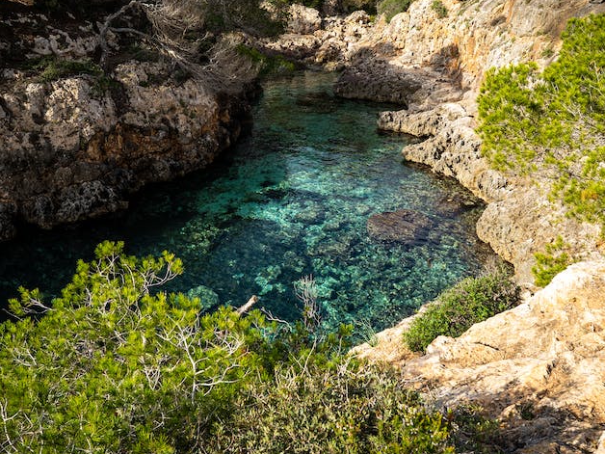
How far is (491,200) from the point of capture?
1770 centimetres

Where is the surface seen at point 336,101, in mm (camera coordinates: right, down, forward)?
(2766, -10188, 33527)

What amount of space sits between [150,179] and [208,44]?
1041 cm

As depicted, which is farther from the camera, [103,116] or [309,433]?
[103,116]

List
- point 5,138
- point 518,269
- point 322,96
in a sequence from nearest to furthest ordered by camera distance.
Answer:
point 518,269 → point 5,138 → point 322,96

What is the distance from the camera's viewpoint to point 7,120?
16.6 metres

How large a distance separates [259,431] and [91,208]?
52.4 feet

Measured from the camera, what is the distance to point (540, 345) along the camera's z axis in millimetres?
7349

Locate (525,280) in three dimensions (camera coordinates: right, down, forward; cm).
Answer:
(672, 162, 1259)

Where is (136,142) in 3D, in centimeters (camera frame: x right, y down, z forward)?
(-808, -412, 1992)

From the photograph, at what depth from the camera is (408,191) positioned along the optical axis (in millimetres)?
19505

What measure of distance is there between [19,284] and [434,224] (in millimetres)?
15274

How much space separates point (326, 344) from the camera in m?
5.88

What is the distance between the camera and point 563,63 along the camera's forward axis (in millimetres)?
9417

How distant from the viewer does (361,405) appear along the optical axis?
176 inches

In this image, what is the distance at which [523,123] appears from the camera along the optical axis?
31.0 feet

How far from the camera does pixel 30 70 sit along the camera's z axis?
17829mm

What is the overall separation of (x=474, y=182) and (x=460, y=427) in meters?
15.9

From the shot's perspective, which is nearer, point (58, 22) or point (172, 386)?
point (172, 386)

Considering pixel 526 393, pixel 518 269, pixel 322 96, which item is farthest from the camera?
pixel 322 96

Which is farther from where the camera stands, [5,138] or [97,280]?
[5,138]

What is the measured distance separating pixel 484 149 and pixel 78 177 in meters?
16.4

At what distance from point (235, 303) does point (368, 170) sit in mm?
11751
